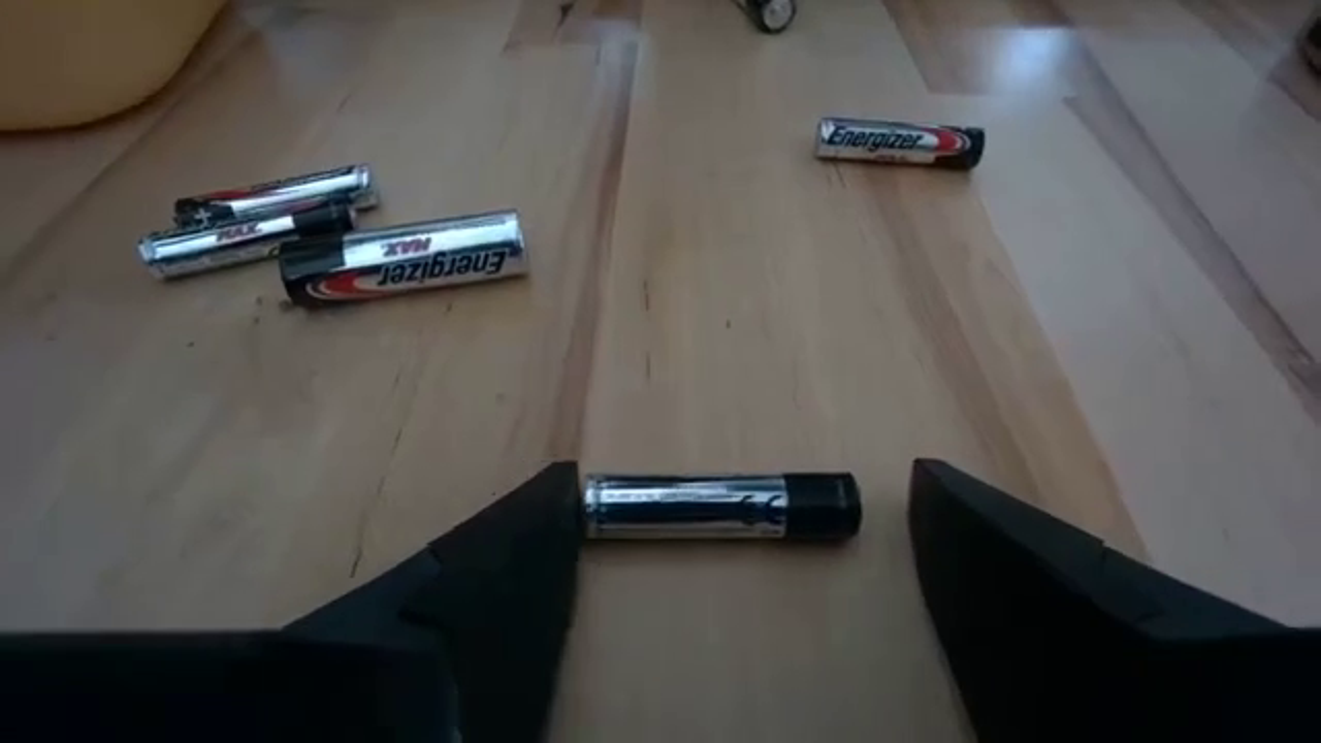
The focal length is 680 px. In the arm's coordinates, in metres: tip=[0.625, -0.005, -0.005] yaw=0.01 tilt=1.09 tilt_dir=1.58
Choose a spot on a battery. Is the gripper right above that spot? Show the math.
Battery: pixel (719, 506)
Where the gripper would land: (731, 488)
Offset right in the picture ~ -0.002 m
Offset up in the picture ~ -0.004 m
Picture right, in the arm's axes = (cos(yaw), sin(yaw)) = (cos(0.01), sin(0.01)) = (1.000, 0.010)
Picture up, in the arm's axes = (-sin(yaw), cos(yaw)) = (-0.010, 1.000)
Move = offset right * picture right + offset up * picture up = -0.002 * (1.000, 0.010) + (-0.004) * (-0.010, 1.000) = (-0.002, -0.004) m
Target = tip + move = (0.625, -0.005) + (-0.002, -0.004) = (0.623, -0.009) m
Distance to move = sqrt((-0.002)**2 + (-0.004)**2) = 0.004 m
Lined up (within 0.02 m)? 0.004 < 0.02, so yes
